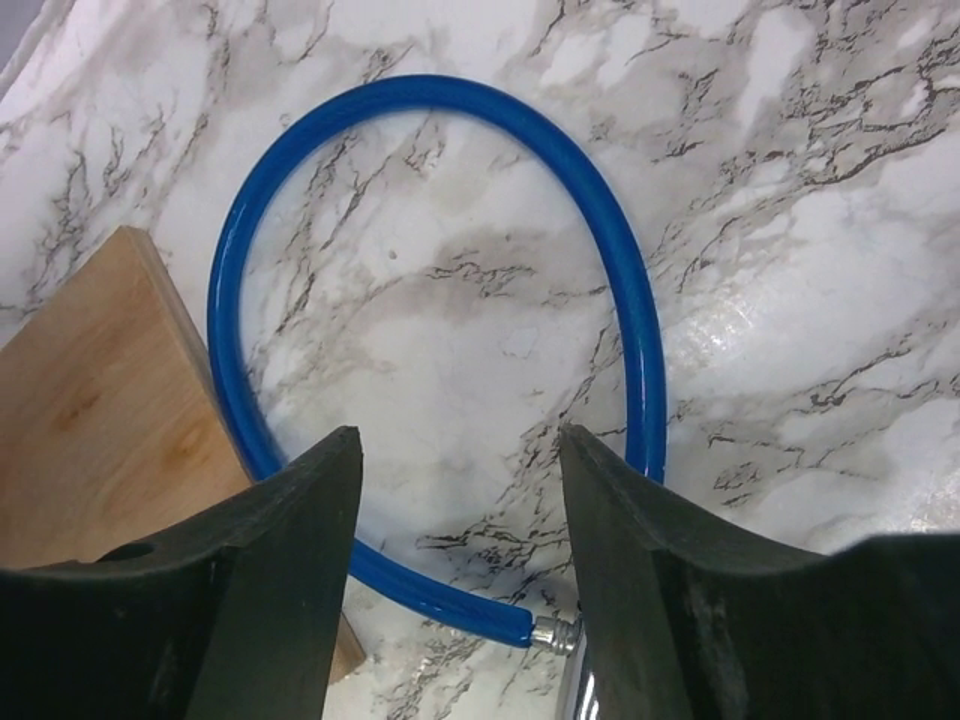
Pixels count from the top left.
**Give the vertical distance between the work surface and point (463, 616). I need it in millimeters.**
20

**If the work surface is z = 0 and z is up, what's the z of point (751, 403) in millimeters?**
0

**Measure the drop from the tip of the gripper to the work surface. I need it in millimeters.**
68

